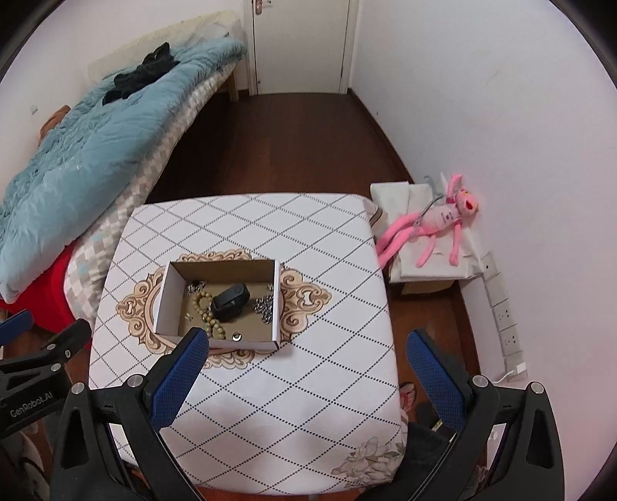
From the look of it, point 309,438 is 27 centimetres from the camera.
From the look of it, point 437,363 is 8 centimetres from the camera.
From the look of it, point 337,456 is 26 centimetres from the camera.
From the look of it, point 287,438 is 27 centimetres from the camera.
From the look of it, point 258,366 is 33 centimetres from the camera.
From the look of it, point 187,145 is 135 centimetres from the camera.
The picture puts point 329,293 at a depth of 39 centimetres.
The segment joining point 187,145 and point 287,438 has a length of 171 centimetres.
